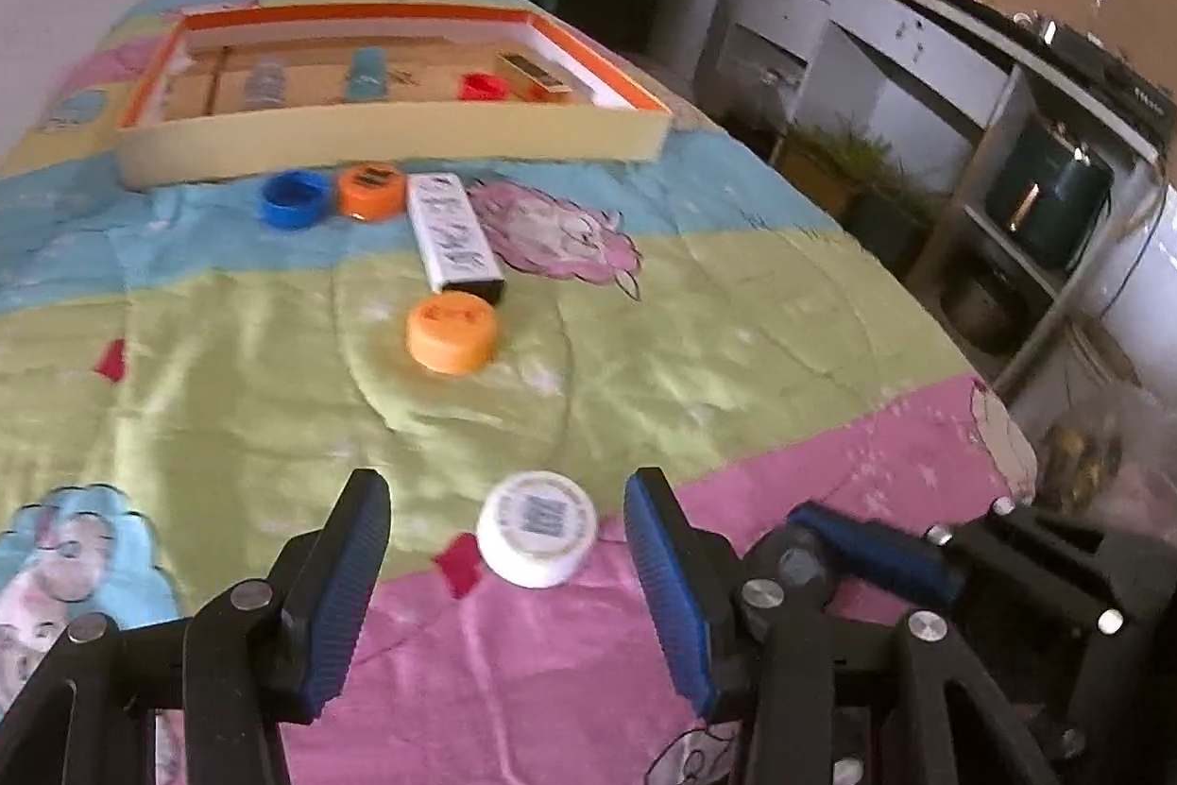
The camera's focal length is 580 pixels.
**The round white cap near (536, 530) less wide than 0.018 m?**
no

**Who's closer to the camera, the blue cap near (294, 197) or the round white cap near (536, 530)?**
round white cap

**I'm trying to tell which is farther from the camera, the orange-rimmed shallow box or the cartoon quilt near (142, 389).**
orange-rimmed shallow box

**how far the blue cap near (294, 197) from the round white cap near (536, 530)
In metres, please.**
0.181

